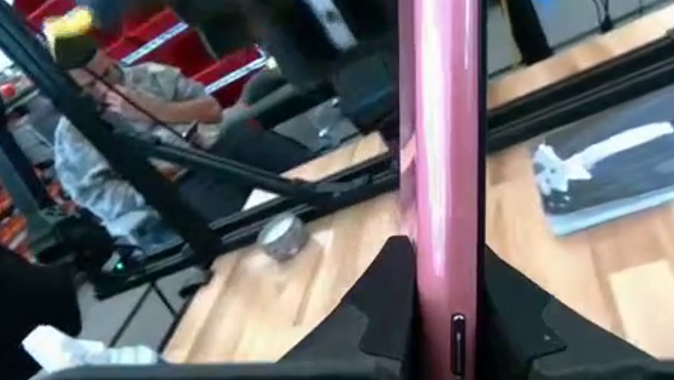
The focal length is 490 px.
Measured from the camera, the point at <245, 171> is 27.1 in away.
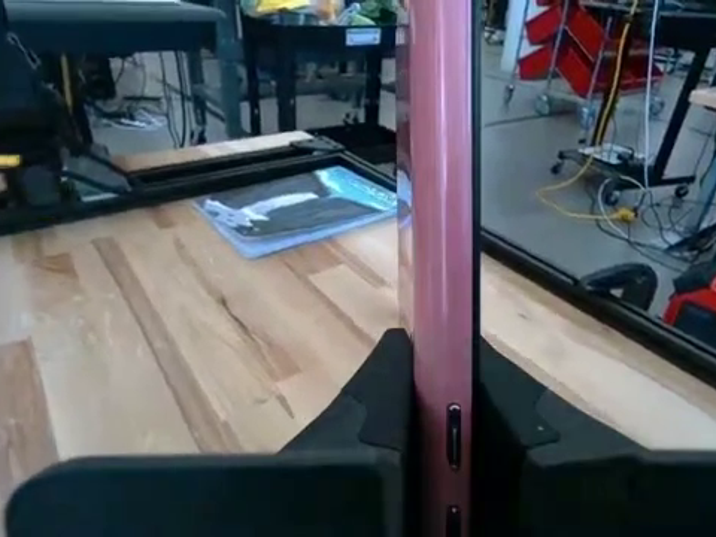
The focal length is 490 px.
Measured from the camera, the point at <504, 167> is 137.3 in away.
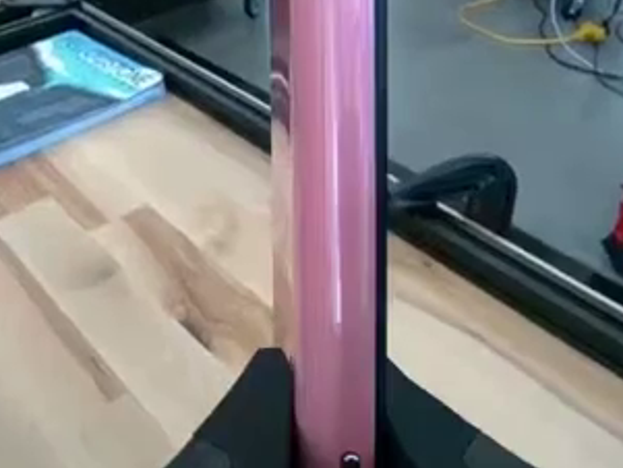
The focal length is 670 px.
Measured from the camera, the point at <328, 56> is 3.1 in away.
